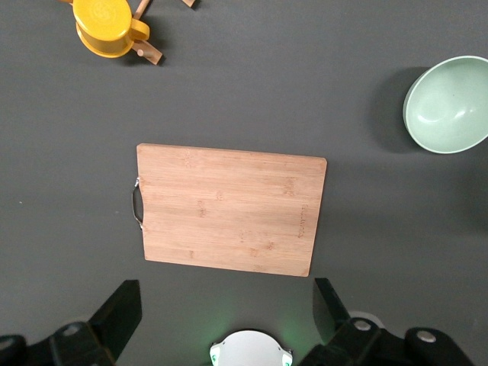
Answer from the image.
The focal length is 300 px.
State the lateral offset of the wooden board seen at x=224, y=209 with respect to the gripper tips.
a) right by 0.030m
b) left by 0.030m
b
How far does the camera sit from the wooden board seen at x=224, y=209?
a) 0.284m
b) 0.544m
c) 1.041m
b
